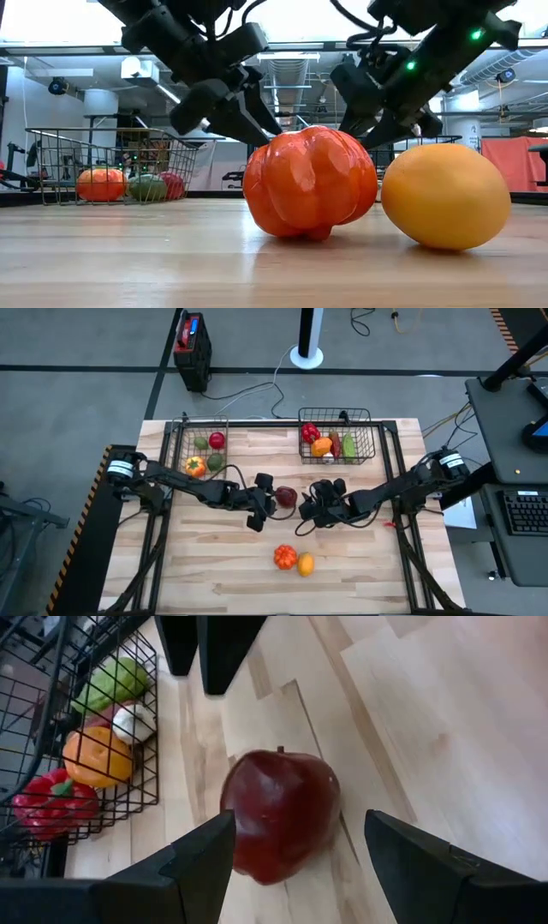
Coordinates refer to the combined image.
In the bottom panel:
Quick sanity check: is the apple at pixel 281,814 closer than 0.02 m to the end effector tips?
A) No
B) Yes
A)
